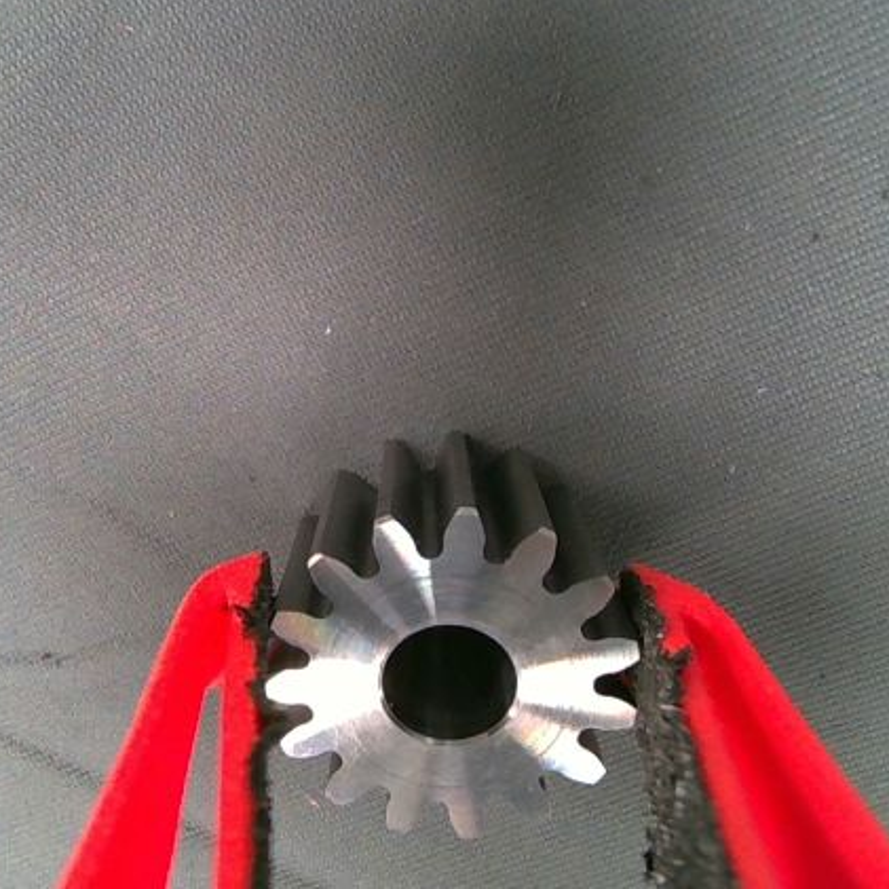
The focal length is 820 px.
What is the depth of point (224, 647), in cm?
8.7
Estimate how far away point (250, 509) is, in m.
0.112
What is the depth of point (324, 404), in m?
0.107
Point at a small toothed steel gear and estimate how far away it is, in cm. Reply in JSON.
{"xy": [440, 594], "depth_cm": 8.5}
